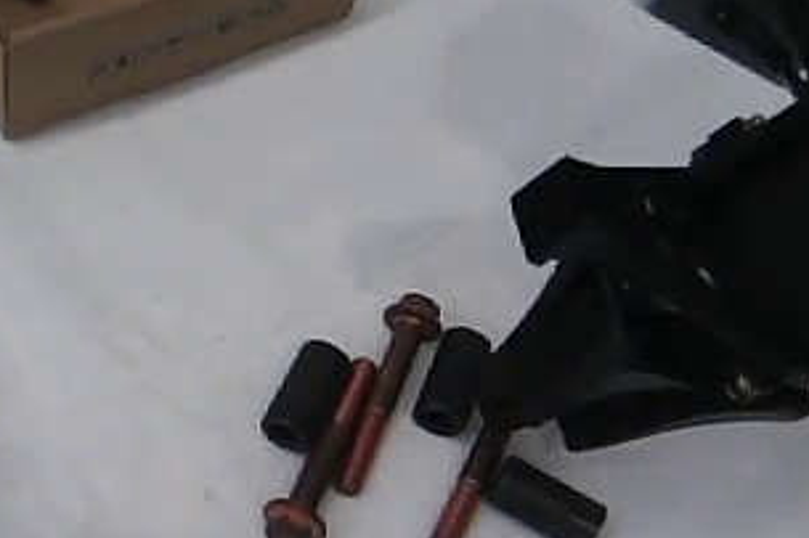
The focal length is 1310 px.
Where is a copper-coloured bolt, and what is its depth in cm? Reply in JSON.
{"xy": [486, 454], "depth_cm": 42.1}
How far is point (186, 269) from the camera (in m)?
0.450
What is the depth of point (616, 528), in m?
0.427
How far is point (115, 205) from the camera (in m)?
0.457
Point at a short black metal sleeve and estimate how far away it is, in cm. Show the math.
Location: (298, 414)
Edges: (283, 445), (333, 345)
Span in pixels = √((333 - 283)² + (445 - 345)²) = 112 px
Physical span ≈ 3.6 cm
Depth = focal length · physical span / span in pixels = 1310 · 3.6 / 112 = 42.1 cm
